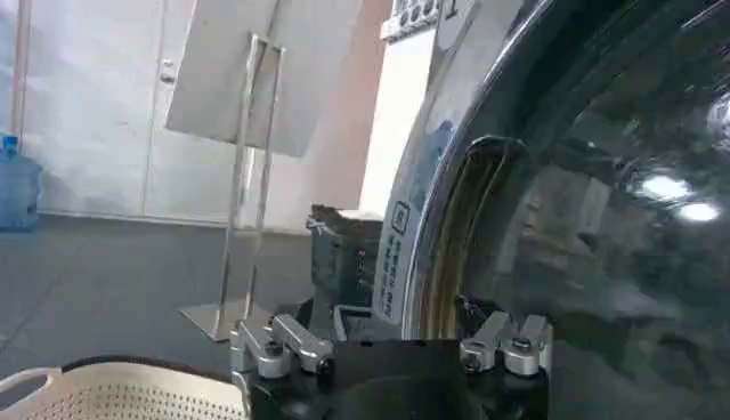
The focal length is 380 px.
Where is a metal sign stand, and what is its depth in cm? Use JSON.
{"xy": [213, 316], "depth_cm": 140.2}
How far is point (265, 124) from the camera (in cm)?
133.2
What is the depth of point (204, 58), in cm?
114.6
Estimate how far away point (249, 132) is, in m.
1.304
